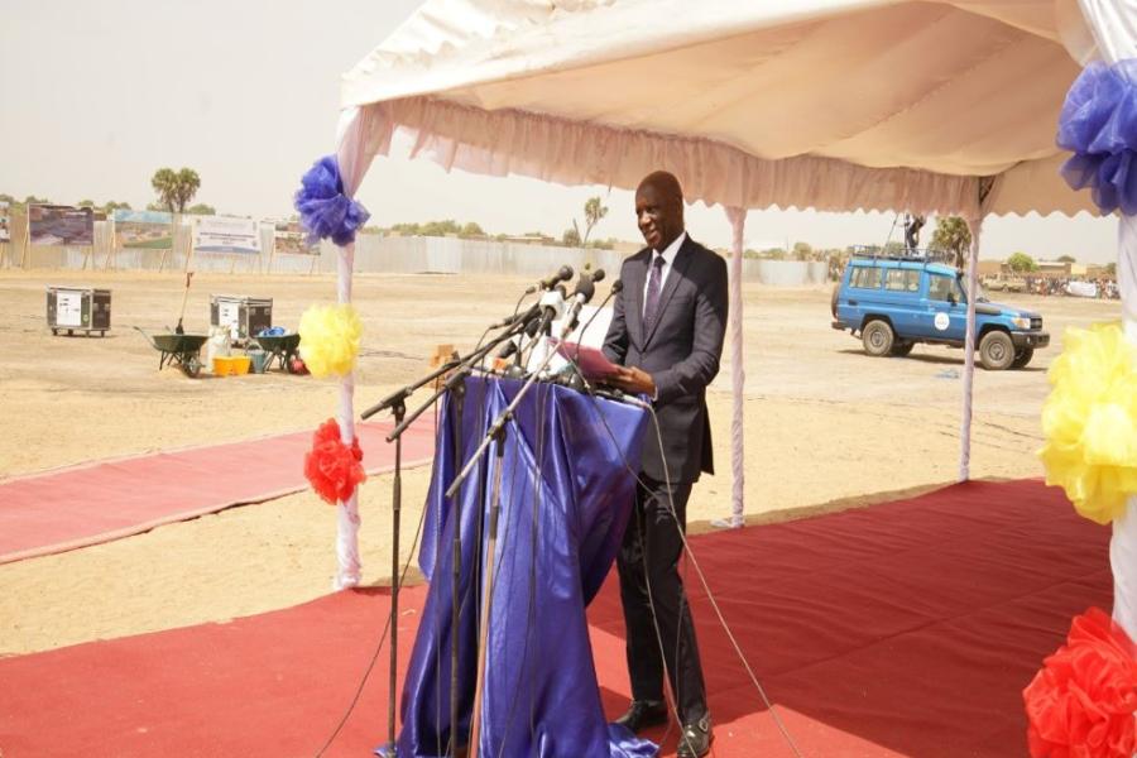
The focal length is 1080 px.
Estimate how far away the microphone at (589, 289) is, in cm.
311.8
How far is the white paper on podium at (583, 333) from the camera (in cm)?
381.6
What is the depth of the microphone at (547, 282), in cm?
322.7
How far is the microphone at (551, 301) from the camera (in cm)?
311.9
